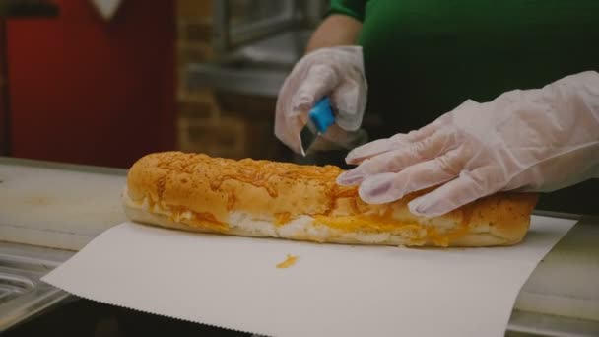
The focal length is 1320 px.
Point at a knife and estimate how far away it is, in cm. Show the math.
Location: (316, 123)
Endpoints: (301, 154), (329, 99)
Apparent size = √((329 - 301)² + (154 - 99)²) = 62 px
Real size ≈ 5.1 cm
Distance = focal length × real size / apparent size = 1320 × 5.1 / 62 = 108.6 cm
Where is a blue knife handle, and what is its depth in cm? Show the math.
Location: (322, 114)
Endpoints: (321, 132), (324, 97)
Apparent size = √((324 - 321)² + (132 - 97)²) = 35 px
Real size ≈ 3.0 cm
Distance = focal length × real size / apparent size = 1320 × 3.0 / 35 = 113.1 cm
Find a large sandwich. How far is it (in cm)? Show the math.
Location: (302, 205)
Endpoints: (128, 187), (527, 229)
Apparent size = √((527 - 128)² + (229 - 187)²) = 401 px
Real size ≈ 30.1 cm
Distance = focal length × real size / apparent size = 1320 × 30.1 / 401 = 99.1 cm
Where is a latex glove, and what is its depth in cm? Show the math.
Location: (319, 85)
Endpoints: (295, 151), (352, 46)
Apparent size = √((352 - 295)² + (151 - 46)²) = 119 px
Real size ≈ 10.6 cm
Distance = focal length × real size / apparent size = 1320 × 10.6 / 119 = 117.6 cm
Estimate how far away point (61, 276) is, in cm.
93.0
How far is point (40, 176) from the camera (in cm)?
113.1
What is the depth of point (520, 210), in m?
0.974
